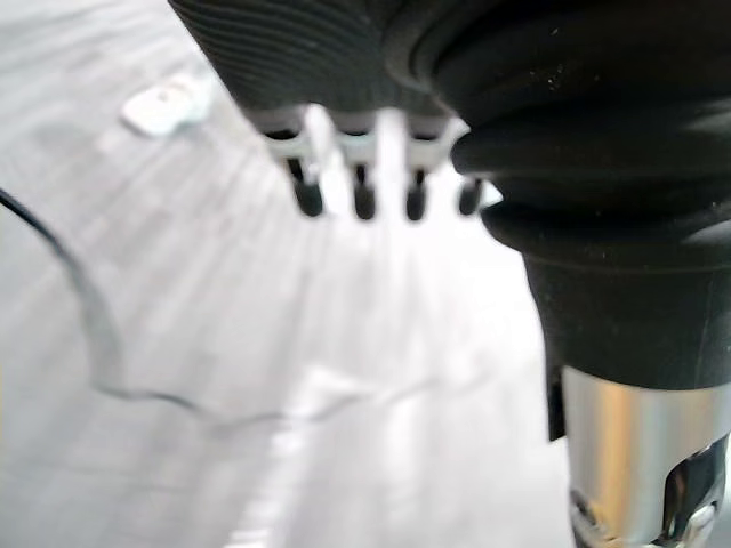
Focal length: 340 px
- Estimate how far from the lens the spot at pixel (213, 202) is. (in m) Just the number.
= 0.881
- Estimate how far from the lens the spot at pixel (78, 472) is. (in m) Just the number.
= 0.438
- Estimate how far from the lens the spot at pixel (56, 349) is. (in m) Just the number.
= 0.497
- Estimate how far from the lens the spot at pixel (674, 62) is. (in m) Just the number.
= 0.042
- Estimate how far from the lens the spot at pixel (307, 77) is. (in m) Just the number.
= 0.079
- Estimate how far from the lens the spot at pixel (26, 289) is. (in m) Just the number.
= 0.514
